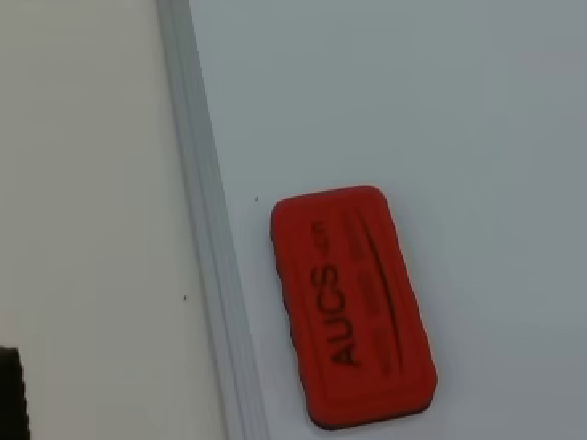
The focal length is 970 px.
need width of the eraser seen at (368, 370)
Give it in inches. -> 2.2 in or so.
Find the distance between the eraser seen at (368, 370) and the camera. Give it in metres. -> It's 0.420 m away.
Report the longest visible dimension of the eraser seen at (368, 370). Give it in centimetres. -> 10.7 cm end to end.
